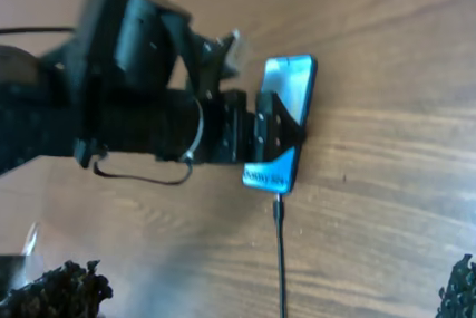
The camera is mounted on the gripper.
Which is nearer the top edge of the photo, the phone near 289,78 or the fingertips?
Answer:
The phone near 289,78
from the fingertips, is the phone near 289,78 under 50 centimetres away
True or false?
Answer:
True
